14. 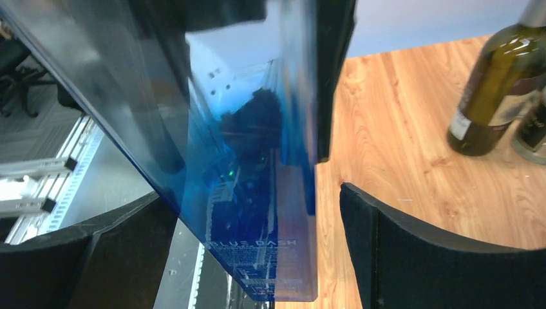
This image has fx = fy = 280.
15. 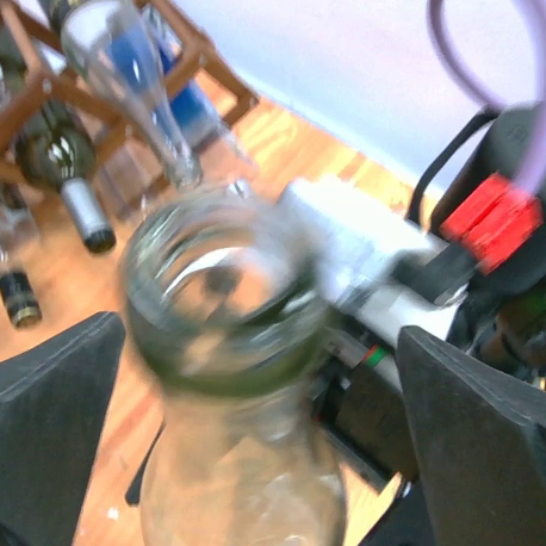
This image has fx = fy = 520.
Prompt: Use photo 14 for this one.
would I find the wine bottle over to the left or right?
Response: right

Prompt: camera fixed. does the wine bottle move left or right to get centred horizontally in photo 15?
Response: right

